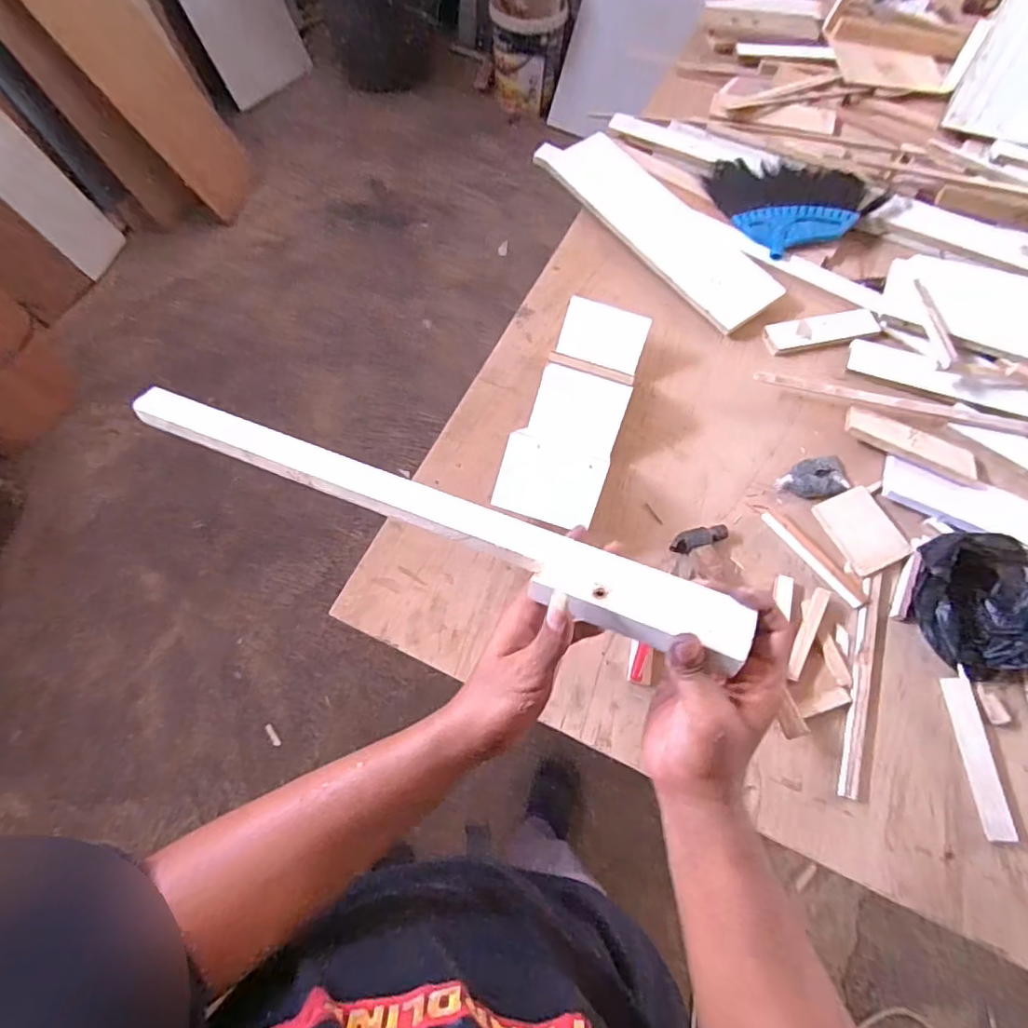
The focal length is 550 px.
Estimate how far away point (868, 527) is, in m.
0.854
